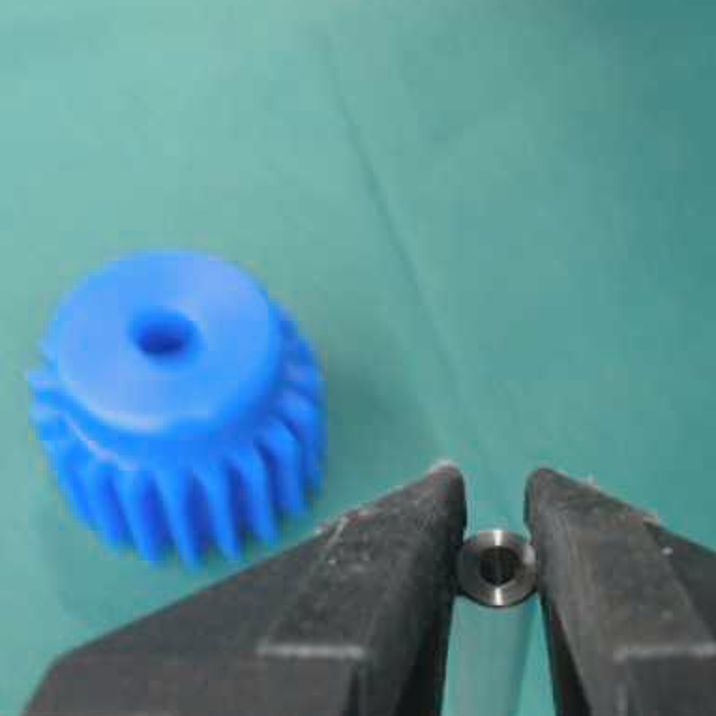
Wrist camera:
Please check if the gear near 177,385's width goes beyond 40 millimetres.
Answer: Yes
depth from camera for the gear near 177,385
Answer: Approximately 259 millimetres
